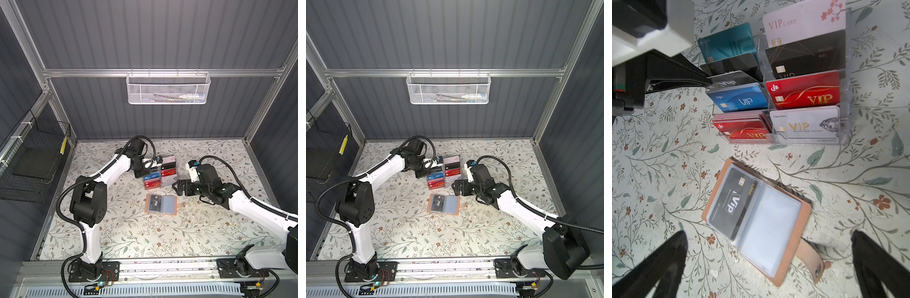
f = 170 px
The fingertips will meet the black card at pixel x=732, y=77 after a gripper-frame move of five centimetres left, six centimetres up and seventeen centimetres forward.
